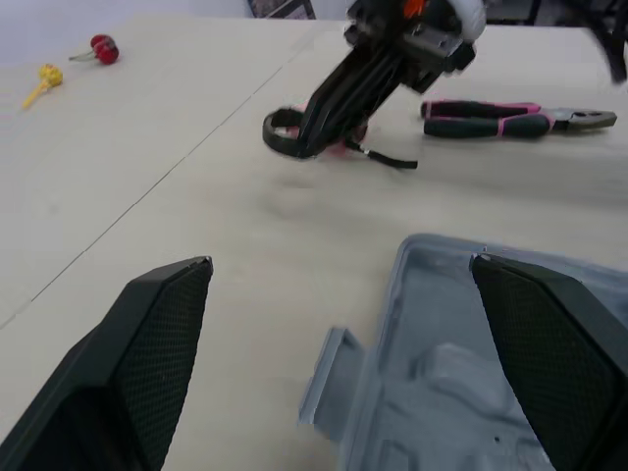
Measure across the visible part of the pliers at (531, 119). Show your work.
True size ≈ 15.1 cm
Edge pixels: (425, 119), (615, 119)
Size in pixels = 615 − 425 = 190 px
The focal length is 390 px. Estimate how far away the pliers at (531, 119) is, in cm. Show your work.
Depth = focal length × true size ÷ size in pixels = 390 × 15.1 ÷ 190 = 31.0 cm
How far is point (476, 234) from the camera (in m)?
0.237
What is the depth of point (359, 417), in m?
0.151
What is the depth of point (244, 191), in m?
0.291
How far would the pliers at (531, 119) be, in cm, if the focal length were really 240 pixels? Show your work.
Depth = focal length × true size ÷ size in pixels = 240 × 15.1 ÷ 190 = 19.1 cm
